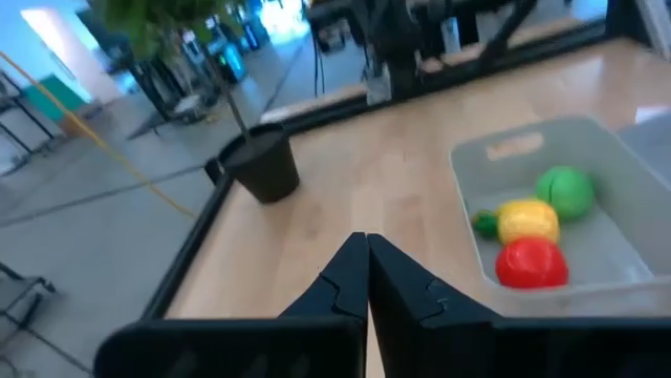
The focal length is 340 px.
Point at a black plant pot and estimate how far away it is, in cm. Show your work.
Position in the image: (259, 164)
Edges: (237, 180), (290, 150)
Size in the image = √((290 − 237)² + (180 − 150)²) = 61 px
True size ≈ 9.2 cm
Distance from the camera = focal length × true size / size in the image = 340 × 9.2 / 61 = 51.3 cm
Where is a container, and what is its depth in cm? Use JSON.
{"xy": [613, 243], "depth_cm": 29.9}
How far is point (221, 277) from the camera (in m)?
0.46
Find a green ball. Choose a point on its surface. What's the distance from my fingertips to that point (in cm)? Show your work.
Where the fingertips would meet: pixel (369, 251), depth ≈ 11.0 cm
Green ball: pixel (564, 189), depth ≈ 31.4 cm
Ahead = object depth − fingertip depth = 31.4 − 11.0 = 20.4 cm
Right of the fingertips ≈ 20.1 cm
Down from the fingertips ≈ -2.2 cm
Straight-line distance = √(ahead² + right² + down²) = √(20.4² + 20.1² + (-2.2)²) = 28.7 cm
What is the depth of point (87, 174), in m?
4.13
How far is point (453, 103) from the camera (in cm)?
60.3
